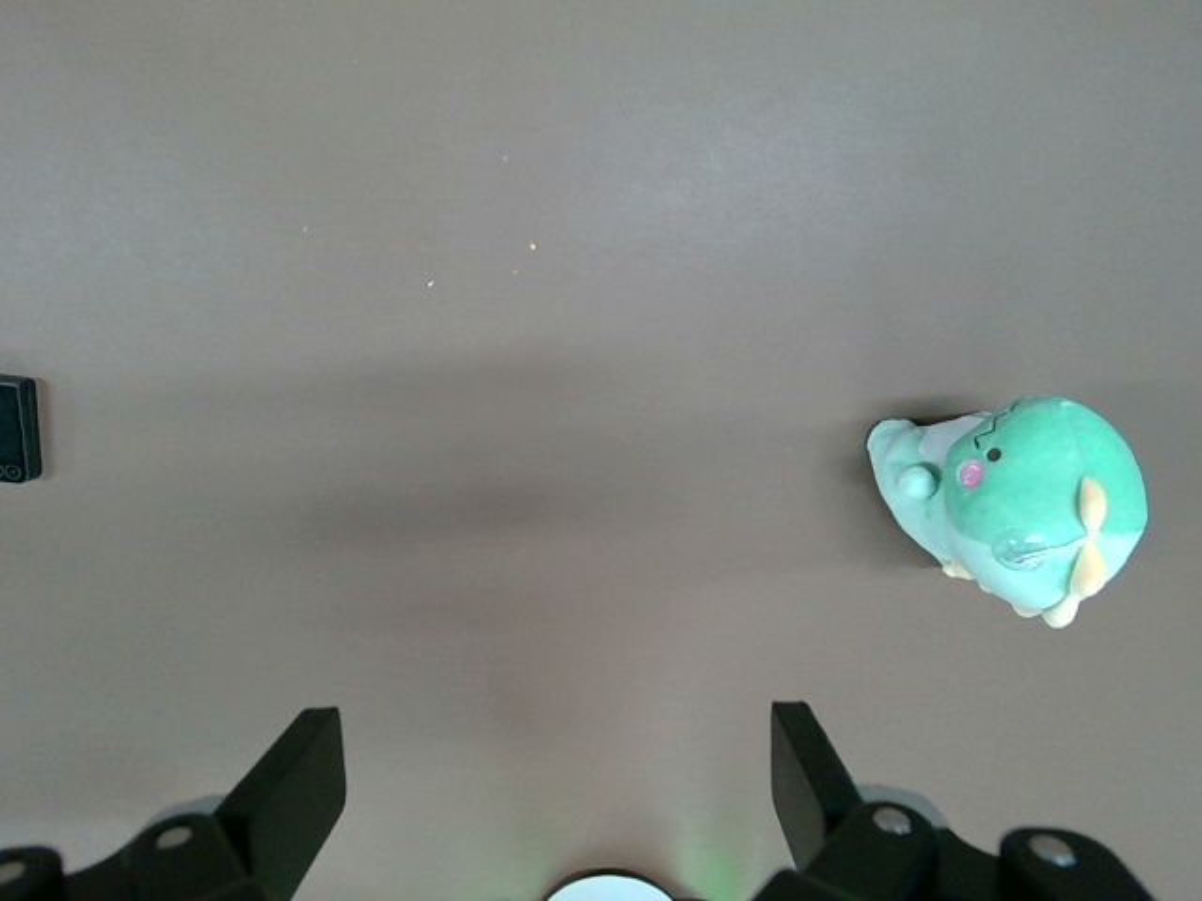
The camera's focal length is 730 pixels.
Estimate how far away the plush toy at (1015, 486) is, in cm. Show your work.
Actual span ≈ 13.3 cm
Edge pixels: (950, 421), (1108, 579)
Apparent span = √((1108 - 950)² + (579 - 421)²) = 223 px
Depth = focal length × actual span / apparent span = 730 × 13.3 / 223 = 43.5 cm
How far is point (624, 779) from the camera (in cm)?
64.7
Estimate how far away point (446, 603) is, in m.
0.607
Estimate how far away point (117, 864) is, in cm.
10.2
